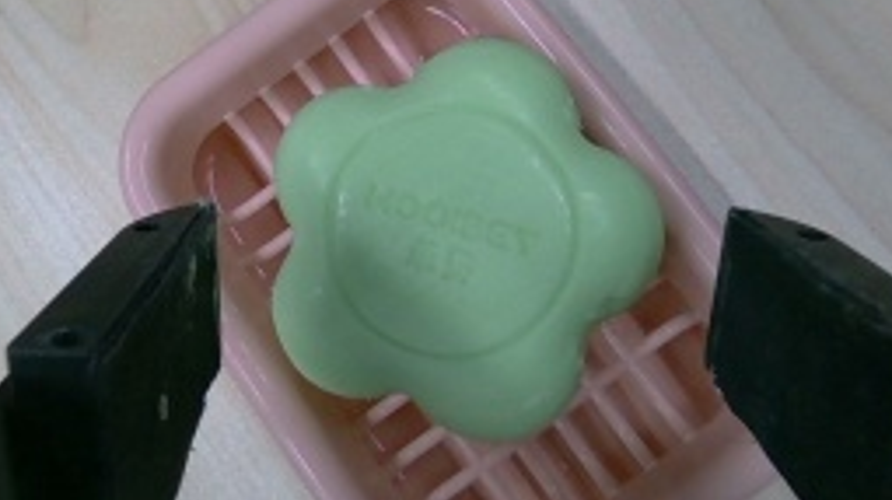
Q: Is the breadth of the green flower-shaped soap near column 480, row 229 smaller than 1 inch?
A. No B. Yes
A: A. No
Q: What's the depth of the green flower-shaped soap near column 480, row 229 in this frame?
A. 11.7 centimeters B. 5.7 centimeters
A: A. 11.7 centimeters
